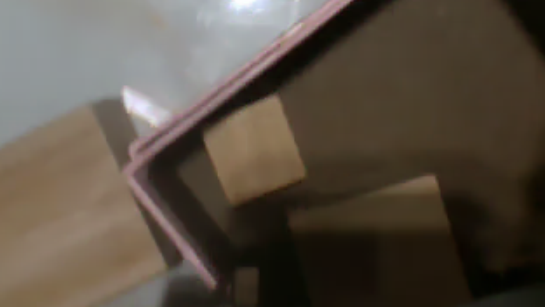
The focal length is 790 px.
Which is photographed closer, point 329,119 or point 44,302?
point 44,302

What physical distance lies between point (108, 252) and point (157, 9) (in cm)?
9.9

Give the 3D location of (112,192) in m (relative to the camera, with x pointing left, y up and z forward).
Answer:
(0.051, -0.012, 0.250)

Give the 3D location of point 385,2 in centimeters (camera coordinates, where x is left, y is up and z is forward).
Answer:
(-4.3, 5.7, 29.5)

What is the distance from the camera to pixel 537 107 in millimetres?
297

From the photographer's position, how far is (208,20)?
0.301 m

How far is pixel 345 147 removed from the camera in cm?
29.8

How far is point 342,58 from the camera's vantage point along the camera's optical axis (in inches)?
11.66

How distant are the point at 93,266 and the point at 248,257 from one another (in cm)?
6.0

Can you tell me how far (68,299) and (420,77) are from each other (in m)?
0.149

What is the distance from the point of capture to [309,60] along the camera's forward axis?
0.296 m

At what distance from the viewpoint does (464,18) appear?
29.6cm

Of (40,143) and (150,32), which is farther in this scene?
(150,32)

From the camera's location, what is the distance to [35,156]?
0.816ft

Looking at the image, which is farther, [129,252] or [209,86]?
[209,86]

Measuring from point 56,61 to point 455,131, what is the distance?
0.155 m

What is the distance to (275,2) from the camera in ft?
0.987

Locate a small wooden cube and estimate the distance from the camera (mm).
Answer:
(253, 147), 266 mm
